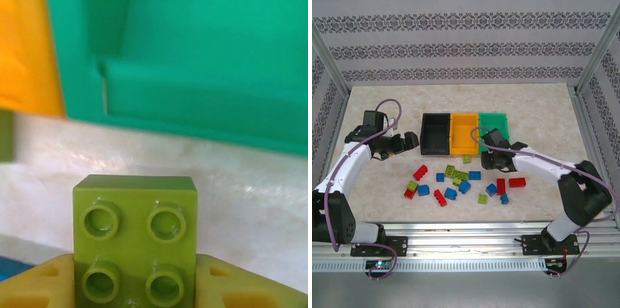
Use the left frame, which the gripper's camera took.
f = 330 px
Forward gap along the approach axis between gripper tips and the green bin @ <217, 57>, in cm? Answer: Approximately 8.0 cm.
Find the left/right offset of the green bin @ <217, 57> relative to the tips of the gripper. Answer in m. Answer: From here, 0.040 m right.
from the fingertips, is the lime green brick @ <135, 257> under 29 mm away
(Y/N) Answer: Y
